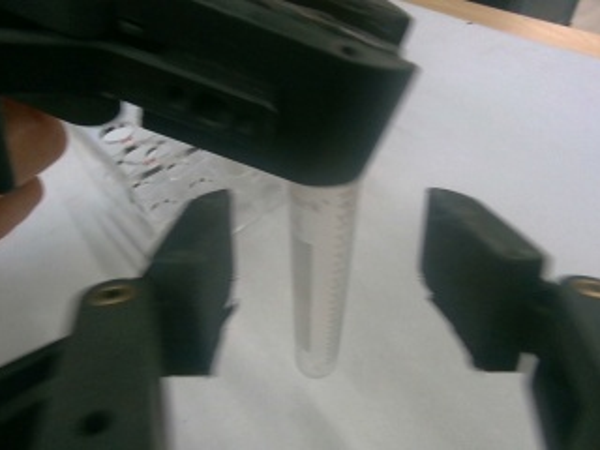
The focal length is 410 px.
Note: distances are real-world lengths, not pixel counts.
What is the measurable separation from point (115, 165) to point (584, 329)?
0.180 meters

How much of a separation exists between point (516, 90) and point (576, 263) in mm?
177

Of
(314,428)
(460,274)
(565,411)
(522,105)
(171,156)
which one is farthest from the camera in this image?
(522,105)

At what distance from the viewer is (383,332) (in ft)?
0.630

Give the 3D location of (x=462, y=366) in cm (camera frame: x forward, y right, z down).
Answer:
(17.8, 7.1, 6.2)

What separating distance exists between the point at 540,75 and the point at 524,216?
17.7 centimetres

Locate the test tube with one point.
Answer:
[321, 272]

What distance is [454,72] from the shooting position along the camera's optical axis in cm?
35.6

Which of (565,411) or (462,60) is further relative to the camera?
(462,60)

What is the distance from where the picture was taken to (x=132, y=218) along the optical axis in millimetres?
255

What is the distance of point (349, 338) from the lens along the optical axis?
0.627 ft

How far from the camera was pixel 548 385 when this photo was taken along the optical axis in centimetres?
7.2

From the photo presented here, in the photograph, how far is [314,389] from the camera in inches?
6.93

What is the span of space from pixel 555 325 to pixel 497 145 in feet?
0.793

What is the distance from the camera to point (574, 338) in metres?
0.064

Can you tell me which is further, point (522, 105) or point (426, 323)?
point (522, 105)

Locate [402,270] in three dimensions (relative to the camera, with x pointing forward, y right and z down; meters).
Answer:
(0.215, 0.054, 0.024)

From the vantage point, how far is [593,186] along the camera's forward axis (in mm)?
249
